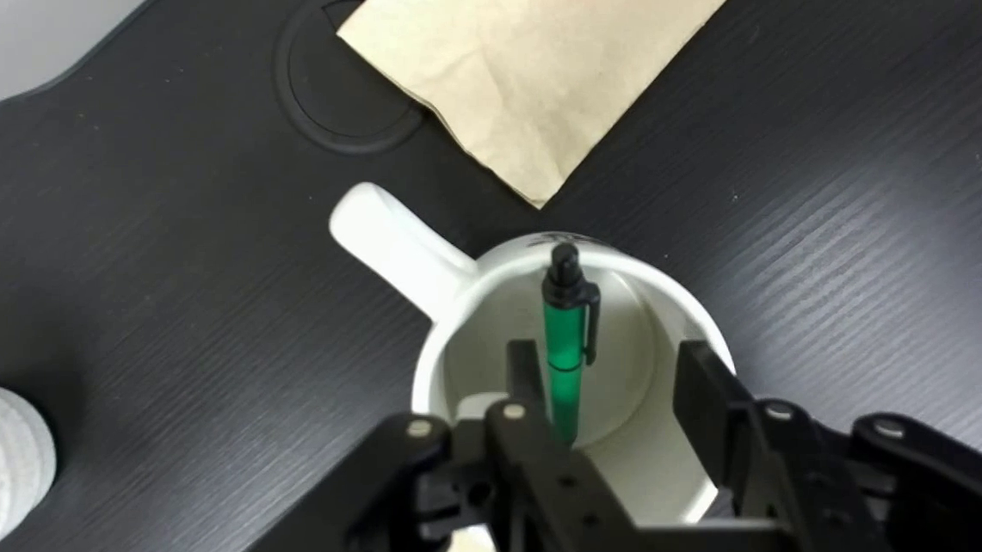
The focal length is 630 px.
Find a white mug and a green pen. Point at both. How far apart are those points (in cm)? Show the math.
White mug: at (429, 378), depth ≈ 17.0 cm
Green pen: at (566, 344), depth ≈ 17.6 cm
Gap across the image ≈ 3.9 cm
Depth gap = 17.6 − 17.0 = 0.6 cm
Straight-line distance = √(gap across the image² + depth gap²) = √(3.9² + 0.6²) = 3.9 cm
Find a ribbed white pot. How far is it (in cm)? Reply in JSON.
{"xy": [4, 465], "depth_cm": 24.4}
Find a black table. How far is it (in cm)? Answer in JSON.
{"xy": [194, 258], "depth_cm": 27.1}
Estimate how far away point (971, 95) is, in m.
0.256
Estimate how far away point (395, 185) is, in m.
0.265
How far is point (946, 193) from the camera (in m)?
0.260
